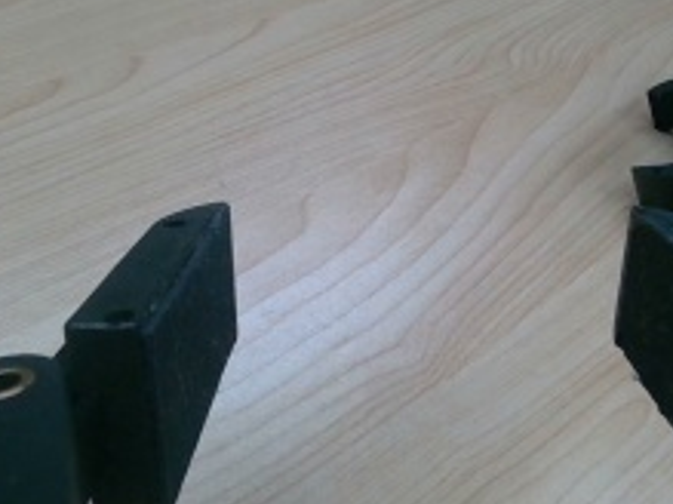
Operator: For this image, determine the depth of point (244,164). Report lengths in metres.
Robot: Point (244,164) sits about 0.253 m away.
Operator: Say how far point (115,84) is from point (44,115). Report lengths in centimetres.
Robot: It's about 3.0 cm.
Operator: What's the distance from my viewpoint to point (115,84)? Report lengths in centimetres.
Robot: Maybe 26.3 cm.
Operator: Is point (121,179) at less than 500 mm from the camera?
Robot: Yes.
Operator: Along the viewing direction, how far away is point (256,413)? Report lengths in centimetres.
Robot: 19.9 cm.
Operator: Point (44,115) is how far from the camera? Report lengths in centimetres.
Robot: Its depth is about 24.7 cm.
